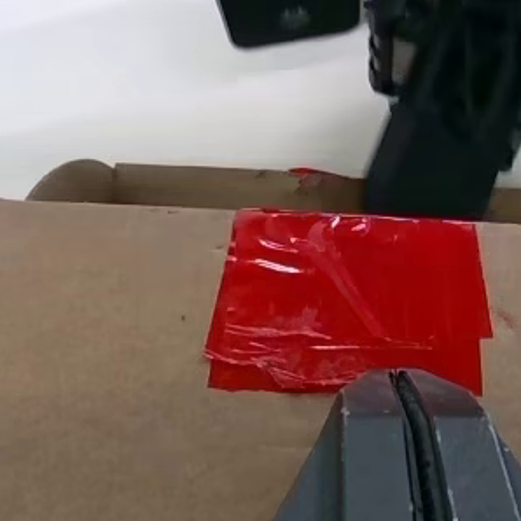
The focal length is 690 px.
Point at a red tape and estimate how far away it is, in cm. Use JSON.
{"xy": [327, 298], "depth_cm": 11.6}
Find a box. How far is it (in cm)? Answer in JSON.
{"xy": [32, 520], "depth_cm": 9.3}
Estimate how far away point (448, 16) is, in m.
0.149
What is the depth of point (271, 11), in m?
0.163
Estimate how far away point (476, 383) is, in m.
0.107
